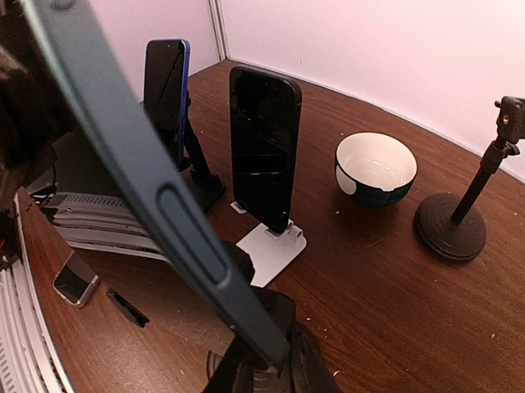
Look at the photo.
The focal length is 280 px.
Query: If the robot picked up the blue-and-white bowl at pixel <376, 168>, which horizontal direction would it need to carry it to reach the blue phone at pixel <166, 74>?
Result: Left
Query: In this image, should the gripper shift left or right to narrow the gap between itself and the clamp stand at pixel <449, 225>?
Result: Right
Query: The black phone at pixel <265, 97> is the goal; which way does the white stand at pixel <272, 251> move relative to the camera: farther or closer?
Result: Closer
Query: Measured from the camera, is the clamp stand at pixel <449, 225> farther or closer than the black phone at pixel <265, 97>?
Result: Farther
